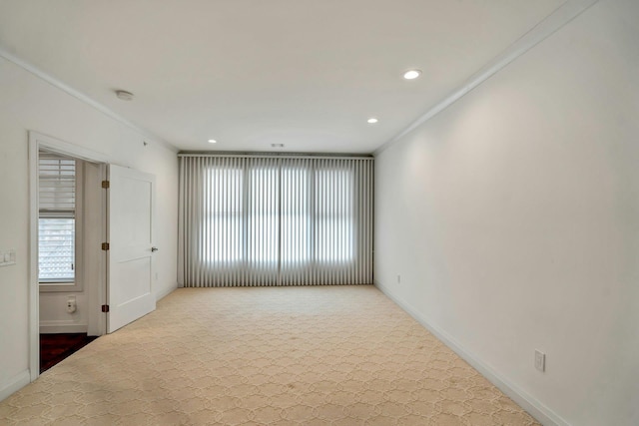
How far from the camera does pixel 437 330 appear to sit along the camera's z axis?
3.53m

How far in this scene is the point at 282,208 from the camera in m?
6.08

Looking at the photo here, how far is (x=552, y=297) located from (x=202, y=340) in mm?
3407

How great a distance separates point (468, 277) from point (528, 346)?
812 millimetres

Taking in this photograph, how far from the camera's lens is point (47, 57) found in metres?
2.44

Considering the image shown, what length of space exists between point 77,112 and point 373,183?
4790mm

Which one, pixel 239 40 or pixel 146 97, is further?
pixel 146 97

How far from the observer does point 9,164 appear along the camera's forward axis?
2.39 metres

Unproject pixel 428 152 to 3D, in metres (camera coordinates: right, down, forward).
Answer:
(1.39, -0.78, 3.79)

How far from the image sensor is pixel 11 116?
2.39 meters

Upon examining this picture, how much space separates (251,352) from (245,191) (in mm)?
3530

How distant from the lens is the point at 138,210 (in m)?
4.17

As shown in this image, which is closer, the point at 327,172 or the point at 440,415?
the point at 440,415

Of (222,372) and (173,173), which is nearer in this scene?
(222,372)

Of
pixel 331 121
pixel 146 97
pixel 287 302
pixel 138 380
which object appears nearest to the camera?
pixel 138 380

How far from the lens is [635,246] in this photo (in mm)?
1538

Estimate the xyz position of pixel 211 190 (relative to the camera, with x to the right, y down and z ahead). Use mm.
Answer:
(-2168, -460, 5949)

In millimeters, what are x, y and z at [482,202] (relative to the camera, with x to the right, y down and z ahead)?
(1504, -101, 2738)

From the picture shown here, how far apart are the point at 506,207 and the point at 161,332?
13.2 ft

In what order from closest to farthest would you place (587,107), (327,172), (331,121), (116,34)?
(587,107) → (116,34) → (331,121) → (327,172)

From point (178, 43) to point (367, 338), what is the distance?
3.47 metres

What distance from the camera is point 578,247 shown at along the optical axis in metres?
1.84

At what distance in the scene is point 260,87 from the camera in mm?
2988
